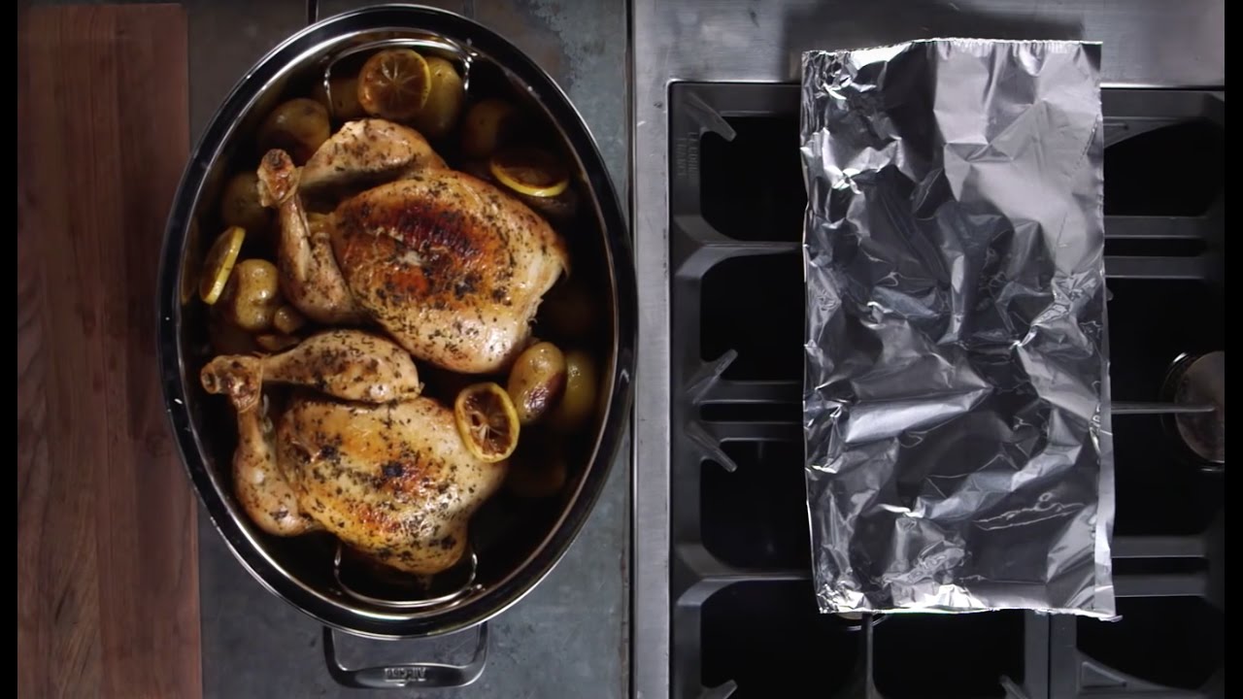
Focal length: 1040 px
Prompt: Camera distance of the charred lemon slice @ [529, 172]? No need to be exact. Reply in plain English.
Response: The charred lemon slice @ [529, 172] sits about 706 mm away.

Prompt: Which one is more distant from the lens: the crumpled foil or the whole roasted chicken @ [411, 247]? Reply in plain English.
Response: The crumpled foil is the more distant one.

Prompt: What's the z-distance of the baby potato @ [537, 381] from the camera? No need to be exact. Reply in plain English.
Response: Depth: 698 mm.

Prompt: How far from the camera would you say the pan handle @ [405, 669] is? No need to be exact. Reply in plain English.
Response: 782 mm.

